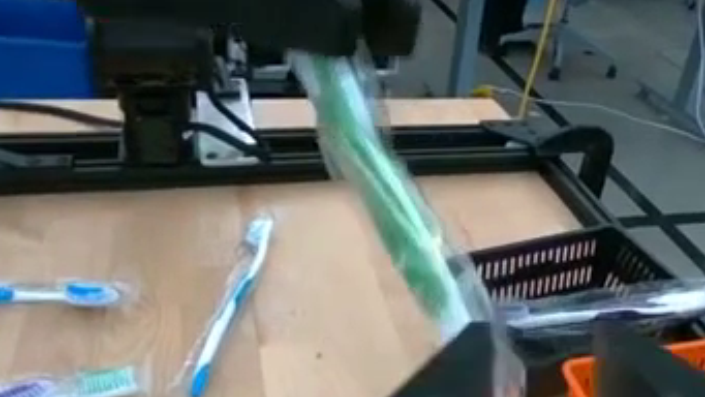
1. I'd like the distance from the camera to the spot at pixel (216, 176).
61.9 cm
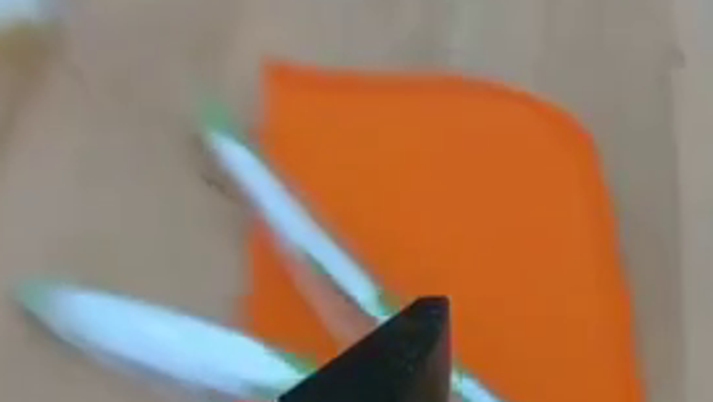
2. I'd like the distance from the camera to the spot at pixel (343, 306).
21.8 cm
